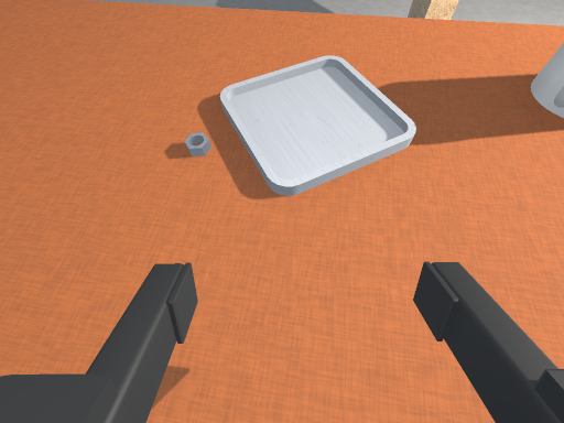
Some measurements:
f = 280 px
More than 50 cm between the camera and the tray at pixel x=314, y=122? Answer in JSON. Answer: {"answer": false}
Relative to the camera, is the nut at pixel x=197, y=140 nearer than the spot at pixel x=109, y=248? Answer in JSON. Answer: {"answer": false}
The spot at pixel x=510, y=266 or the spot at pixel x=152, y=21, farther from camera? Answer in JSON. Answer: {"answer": "spot at pixel x=152, y=21"}
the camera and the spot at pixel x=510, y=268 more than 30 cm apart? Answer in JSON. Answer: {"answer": false}
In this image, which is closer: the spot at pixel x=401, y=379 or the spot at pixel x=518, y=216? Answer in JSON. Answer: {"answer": "spot at pixel x=401, y=379"}
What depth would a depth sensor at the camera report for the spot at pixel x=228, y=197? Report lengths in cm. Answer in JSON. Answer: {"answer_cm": 19.1}
